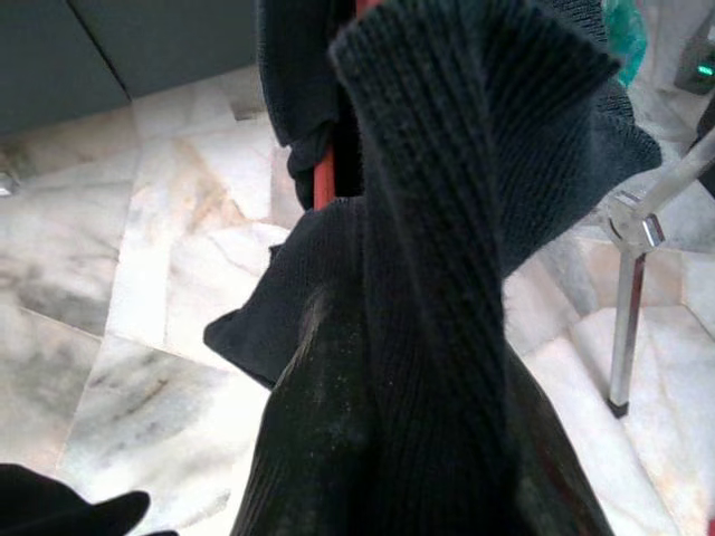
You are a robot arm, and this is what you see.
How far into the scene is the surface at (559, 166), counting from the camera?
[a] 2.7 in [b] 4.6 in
[a]
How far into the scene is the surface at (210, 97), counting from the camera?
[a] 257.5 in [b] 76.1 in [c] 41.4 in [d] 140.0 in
[c]
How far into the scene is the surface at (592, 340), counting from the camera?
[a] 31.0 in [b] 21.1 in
[a]
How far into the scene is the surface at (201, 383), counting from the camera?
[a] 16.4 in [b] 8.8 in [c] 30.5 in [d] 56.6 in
[c]
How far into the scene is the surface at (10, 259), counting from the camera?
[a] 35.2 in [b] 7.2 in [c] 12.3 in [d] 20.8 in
[a]
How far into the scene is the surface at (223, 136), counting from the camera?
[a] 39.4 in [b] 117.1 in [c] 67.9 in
[a]
